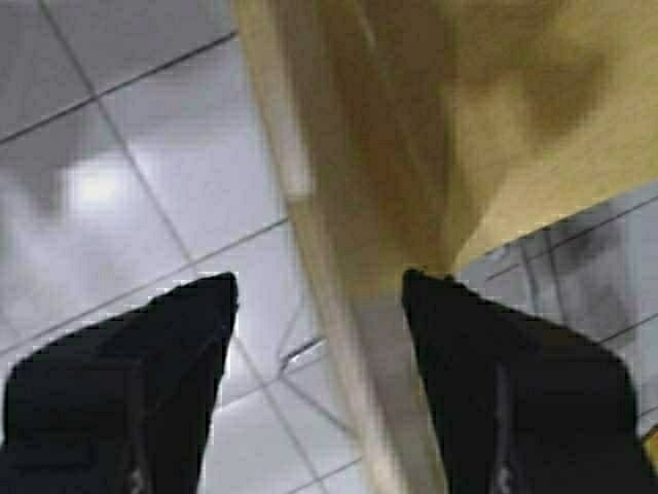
**How far from the camera would you say pixel (263, 256) is?**
103.1 centimetres

**At what distance from the camera does pixel (579, 234) appear?**
115.2 centimetres

**Depth of pixel (262, 241) from the viewer?**
101.9 centimetres

**How much distance separates the camera from pixel (20, 206)?**
90.4 centimetres

**What's the z-distance of pixel (50, 308) from the camera?**
98.1 centimetres

**Please compare pixel (296, 295) and pixel (139, 117) and say which is nearer to the camera.**
pixel (139, 117)

